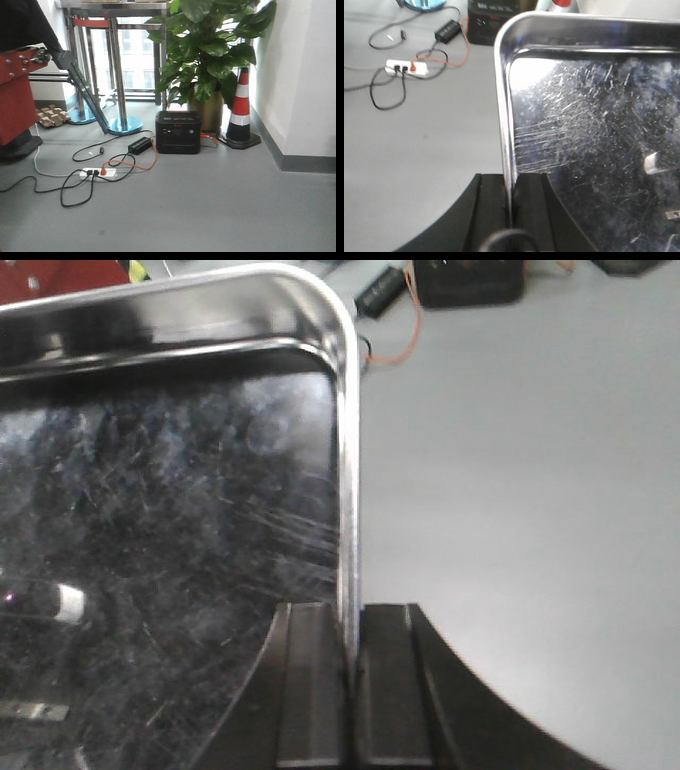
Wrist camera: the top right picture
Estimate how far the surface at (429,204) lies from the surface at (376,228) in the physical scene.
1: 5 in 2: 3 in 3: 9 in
3: 9 in
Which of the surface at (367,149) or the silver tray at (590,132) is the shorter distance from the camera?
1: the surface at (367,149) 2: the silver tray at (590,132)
2: the silver tray at (590,132)
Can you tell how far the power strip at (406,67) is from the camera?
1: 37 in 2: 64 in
2: 64 in
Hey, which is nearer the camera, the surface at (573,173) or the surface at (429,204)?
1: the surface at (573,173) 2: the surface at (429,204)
1: the surface at (573,173)
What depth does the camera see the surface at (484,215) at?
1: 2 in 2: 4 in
2: 4 in
